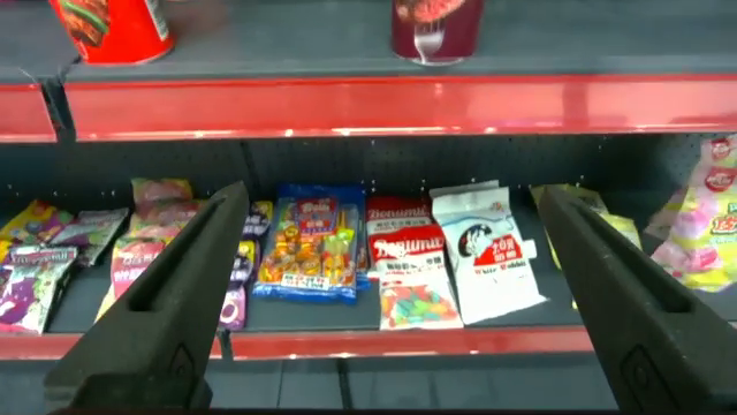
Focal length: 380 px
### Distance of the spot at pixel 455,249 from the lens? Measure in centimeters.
61.6

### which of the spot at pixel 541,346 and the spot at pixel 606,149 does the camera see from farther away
spot at pixel 606,149

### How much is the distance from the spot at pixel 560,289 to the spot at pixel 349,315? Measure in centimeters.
34.8

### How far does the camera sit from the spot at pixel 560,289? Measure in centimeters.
61.0

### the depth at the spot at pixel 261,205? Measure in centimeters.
71.1

